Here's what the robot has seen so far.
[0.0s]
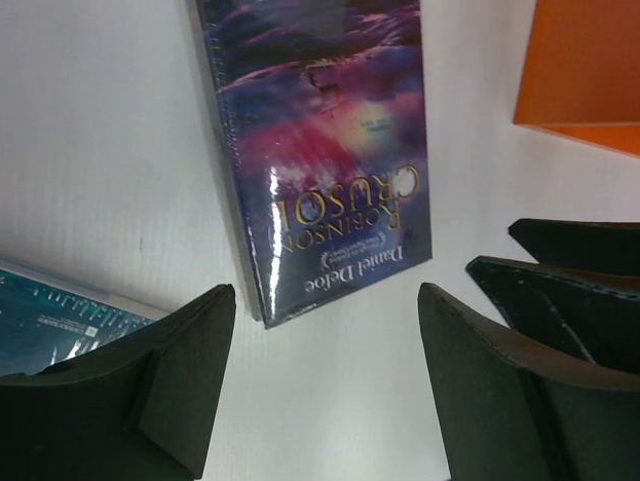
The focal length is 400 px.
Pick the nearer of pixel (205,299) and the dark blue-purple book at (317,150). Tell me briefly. That would be pixel (205,299).
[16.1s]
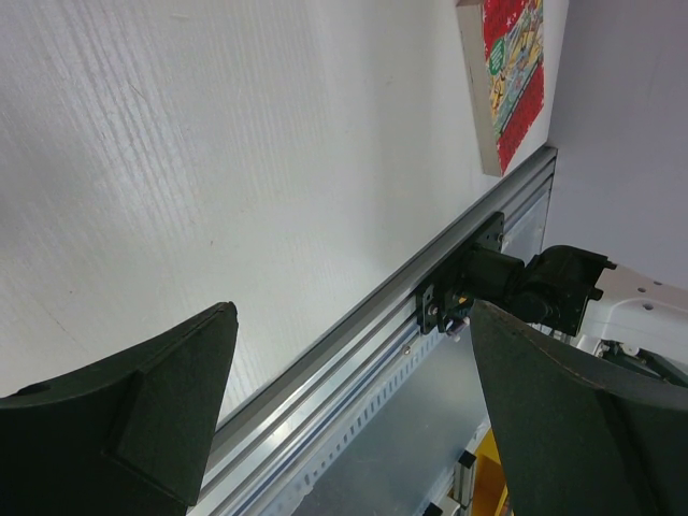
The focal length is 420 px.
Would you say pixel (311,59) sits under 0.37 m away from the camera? Yes.
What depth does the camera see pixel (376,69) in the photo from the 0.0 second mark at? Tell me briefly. Roughly 0.255 m.
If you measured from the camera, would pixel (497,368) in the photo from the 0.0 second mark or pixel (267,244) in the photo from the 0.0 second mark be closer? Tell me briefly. That's pixel (497,368) in the photo from the 0.0 second mark.
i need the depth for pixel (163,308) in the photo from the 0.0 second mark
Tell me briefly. Depth: 0.235 m.
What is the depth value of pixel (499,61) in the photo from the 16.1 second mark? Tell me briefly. Close to 0.392 m.
